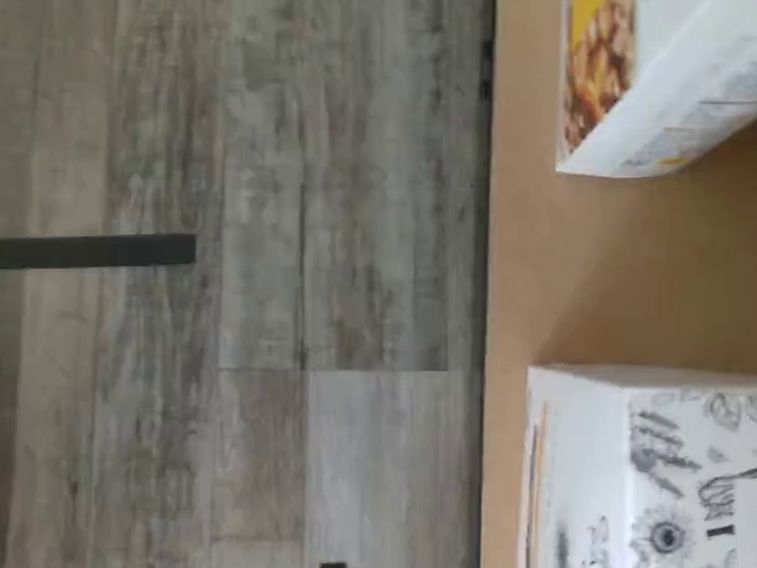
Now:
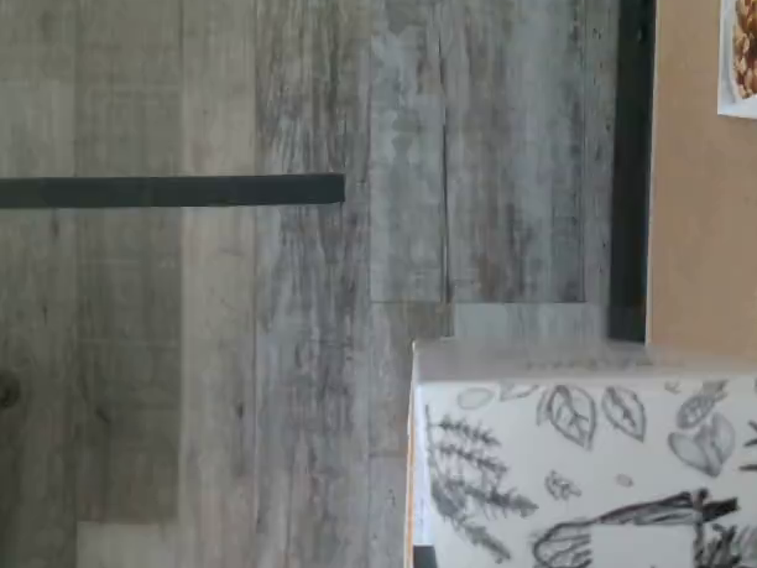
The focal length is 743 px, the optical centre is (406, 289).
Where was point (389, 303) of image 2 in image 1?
[238, 371]
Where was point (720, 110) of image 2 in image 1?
[557, 168]
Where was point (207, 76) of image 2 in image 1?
[59, 134]
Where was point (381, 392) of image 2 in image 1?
[227, 469]
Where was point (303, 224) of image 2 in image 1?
[151, 286]
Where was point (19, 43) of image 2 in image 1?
out of view
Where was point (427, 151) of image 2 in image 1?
[283, 210]
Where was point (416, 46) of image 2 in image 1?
[274, 103]
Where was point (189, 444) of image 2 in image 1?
[19, 524]
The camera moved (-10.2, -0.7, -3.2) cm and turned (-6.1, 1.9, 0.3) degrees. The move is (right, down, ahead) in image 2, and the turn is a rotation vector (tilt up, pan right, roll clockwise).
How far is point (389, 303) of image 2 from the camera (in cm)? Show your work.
In image 1: (238, 371)
Lens distortion: small
Without the rotation = (238, 371) rotated by (6.1, -1.9, -0.3) degrees = (213, 293)
Parallax in x = 213 - 389 = -176 px
Pixels from centre = 213 - 406 = -193 px
Depth = (focal length × move right - pixels from centre × move ahead) / parallax = (743 × (-10.2) - (-193) × (-3.2)) / (-176) = (-7578.6 - 617.6) / (-176) = -8196.2 / (-176) = 46.6 cm
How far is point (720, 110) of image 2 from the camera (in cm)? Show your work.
In image 1: (557, 168)
Lens distortion: small
Without the rotation = (557, 168) rotated by (6.1, -1.9, -0.3) degrees = (534, 85)
Parallax in x = 534 - 720 = -186 px
Pixels from centre = 534 - 406 = 128 px
Depth = (focal length × move right - pixels from centre × move ahead) / parallax = (743 × (-10.2) - 128 × (-3.2)) / (-186) = (-7578.6 - (-409.6)) / (-186) = -7169 / (-186) = 38.5 cm
